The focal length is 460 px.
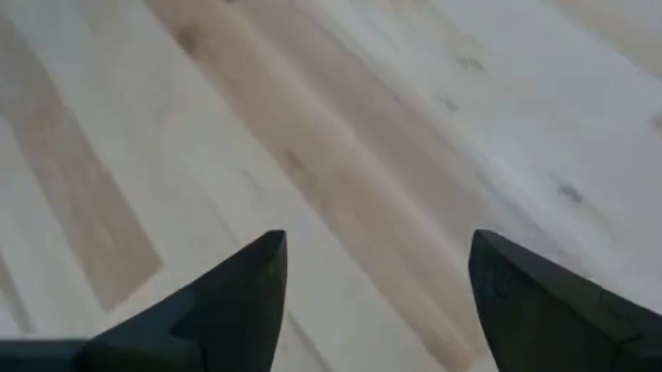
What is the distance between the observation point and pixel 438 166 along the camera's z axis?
24.2 cm

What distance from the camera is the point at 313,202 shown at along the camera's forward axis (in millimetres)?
257

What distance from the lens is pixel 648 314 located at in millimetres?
66

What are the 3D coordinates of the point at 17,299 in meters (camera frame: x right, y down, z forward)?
(-0.200, 0.072, 0.294)

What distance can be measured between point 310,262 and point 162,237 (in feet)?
0.313

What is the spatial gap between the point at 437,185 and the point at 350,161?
0.164ft

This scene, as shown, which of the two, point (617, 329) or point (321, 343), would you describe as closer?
point (617, 329)

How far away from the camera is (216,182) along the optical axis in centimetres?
27.7

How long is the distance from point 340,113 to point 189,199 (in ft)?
0.343

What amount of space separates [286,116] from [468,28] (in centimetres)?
11.7

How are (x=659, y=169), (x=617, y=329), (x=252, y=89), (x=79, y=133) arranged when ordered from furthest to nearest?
(x=79, y=133), (x=252, y=89), (x=659, y=169), (x=617, y=329)

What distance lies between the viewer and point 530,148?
23.2 cm

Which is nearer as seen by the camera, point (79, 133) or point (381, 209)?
point (381, 209)

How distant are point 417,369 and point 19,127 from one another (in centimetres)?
32.1

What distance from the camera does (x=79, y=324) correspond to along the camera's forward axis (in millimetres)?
277

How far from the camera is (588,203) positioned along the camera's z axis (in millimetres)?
217

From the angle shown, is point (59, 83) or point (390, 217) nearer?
point (390, 217)

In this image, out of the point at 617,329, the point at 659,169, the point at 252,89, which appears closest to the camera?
the point at 617,329

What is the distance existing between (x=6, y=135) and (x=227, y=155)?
0.606ft

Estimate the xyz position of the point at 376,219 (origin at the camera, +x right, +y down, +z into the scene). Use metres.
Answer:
(0.024, 0.018, 0.244)

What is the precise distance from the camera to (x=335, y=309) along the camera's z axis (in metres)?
0.238

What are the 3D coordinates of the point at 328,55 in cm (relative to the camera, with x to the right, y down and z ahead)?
(-0.1, -8.0, 27.9)

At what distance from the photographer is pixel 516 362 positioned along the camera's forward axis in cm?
8.5
